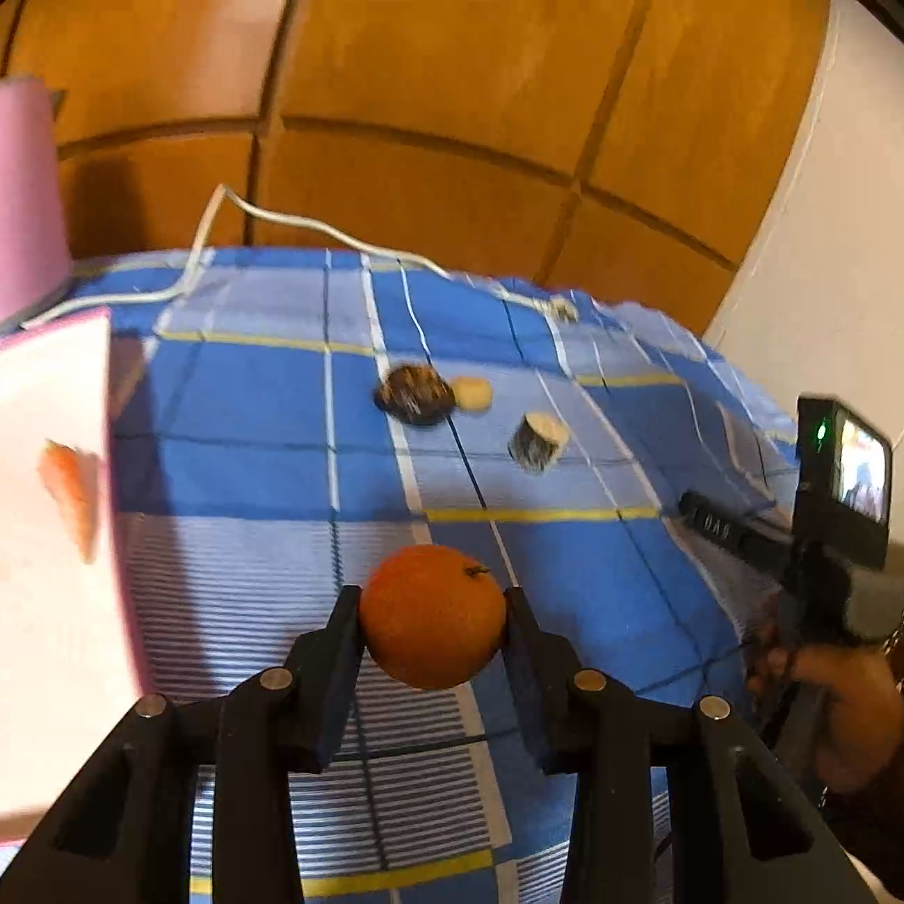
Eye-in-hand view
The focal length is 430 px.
If the carrot were shoved to the right across the picture, would it head toward the middle or the edge?
=> The middle
Flicking between left and right images of a stereo camera here, which would appear to jump less: the carrot or the orange at pixel [432, 607]?
=> The carrot
If this photo were printed on thin paper and viewed through the back against a light, would the carrot appear to the right or left of the orange at pixel [432, 607]?
=> Right
A gripper starting at the camera moves straight at a fixed speed. Which of the orange at pixel [432, 607] or the carrot takes less time to reach?
=> The orange
